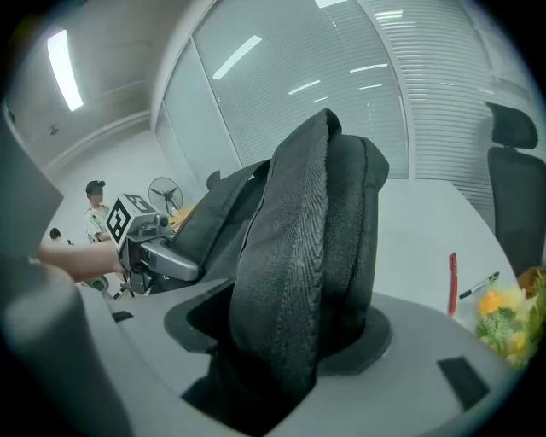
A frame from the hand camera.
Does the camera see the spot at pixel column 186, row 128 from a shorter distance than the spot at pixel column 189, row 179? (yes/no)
yes
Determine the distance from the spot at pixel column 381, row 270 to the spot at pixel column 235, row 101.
about 1.138 metres
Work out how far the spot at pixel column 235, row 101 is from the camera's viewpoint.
about 0.691 metres
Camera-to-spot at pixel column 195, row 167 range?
about 1.487 metres
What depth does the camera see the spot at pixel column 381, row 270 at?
about 0.210 metres
